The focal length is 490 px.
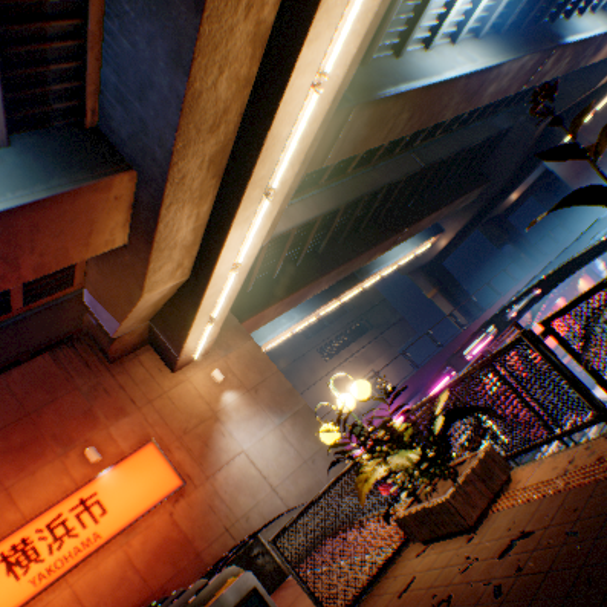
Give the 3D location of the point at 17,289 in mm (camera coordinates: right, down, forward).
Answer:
(-7042, -311, 11571)

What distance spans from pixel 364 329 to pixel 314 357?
868 cm

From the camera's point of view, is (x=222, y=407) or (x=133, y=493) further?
(x=222, y=407)

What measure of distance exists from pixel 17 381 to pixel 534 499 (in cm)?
1364

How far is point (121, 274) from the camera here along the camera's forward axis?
11.6 metres

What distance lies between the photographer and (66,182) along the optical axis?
334 inches

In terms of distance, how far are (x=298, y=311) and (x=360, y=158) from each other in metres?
11.8

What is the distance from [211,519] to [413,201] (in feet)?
82.3

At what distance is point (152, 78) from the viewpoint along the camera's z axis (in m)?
7.87

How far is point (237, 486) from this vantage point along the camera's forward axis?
14.2 metres

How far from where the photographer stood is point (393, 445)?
561 centimetres

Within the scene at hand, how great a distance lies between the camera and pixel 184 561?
40.9ft

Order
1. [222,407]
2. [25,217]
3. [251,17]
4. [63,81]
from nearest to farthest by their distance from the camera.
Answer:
[251,17], [25,217], [63,81], [222,407]

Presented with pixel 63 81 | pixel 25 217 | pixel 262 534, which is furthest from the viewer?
pixel 262 534

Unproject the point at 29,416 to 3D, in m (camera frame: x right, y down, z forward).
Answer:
(-7.77, 3.22, 12.99)

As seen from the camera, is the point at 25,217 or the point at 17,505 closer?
the point at 25,217

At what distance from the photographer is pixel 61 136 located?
9039 millimetres

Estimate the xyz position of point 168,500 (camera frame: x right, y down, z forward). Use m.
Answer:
(-3.87, 5.67, 13.21)

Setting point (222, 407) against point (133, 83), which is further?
point (222, 407)

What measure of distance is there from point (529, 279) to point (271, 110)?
3035cm

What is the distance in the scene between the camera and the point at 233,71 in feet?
25.9

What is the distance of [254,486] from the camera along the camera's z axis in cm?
1445

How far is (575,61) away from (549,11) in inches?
228
